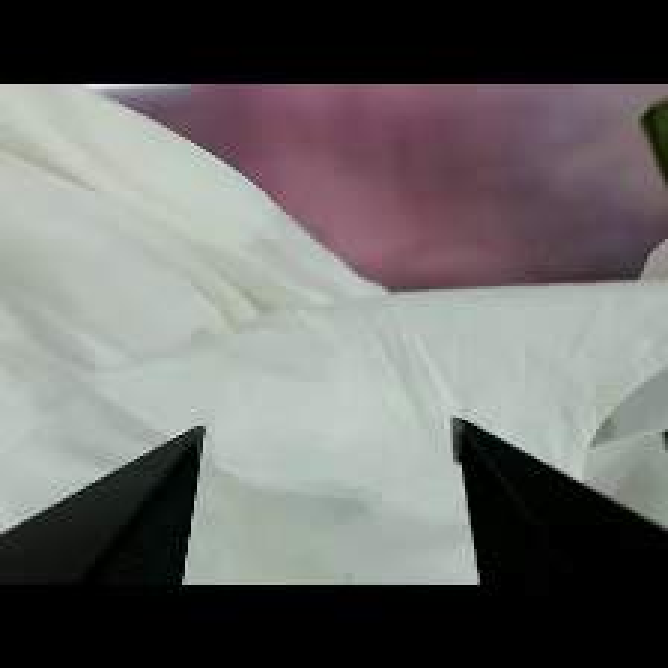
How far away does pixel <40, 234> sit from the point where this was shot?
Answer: 28.0 cm
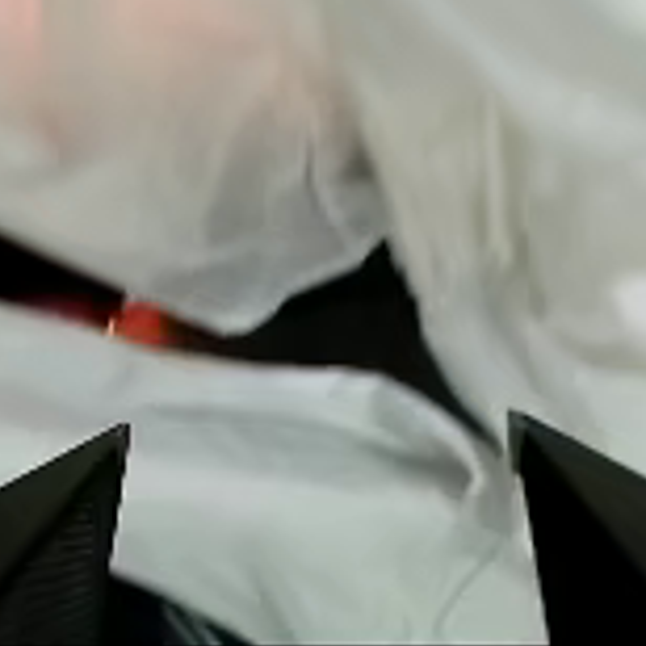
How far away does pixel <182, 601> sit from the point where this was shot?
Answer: 31.9 cm
